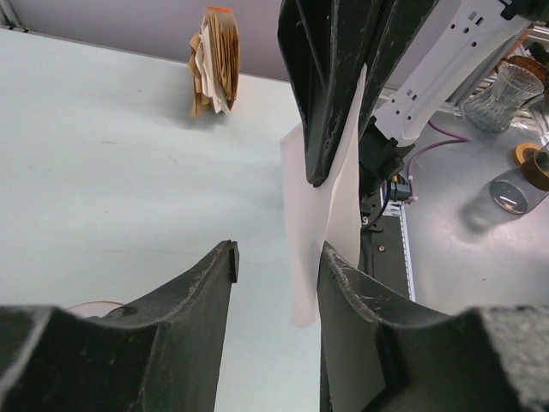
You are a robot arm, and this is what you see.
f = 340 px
the paper near (x=321, y=214) sideways correction: 2.1 cm right
the paper near (x=321, y=214) along-axis offset from the jaw tips: 0.9 cm
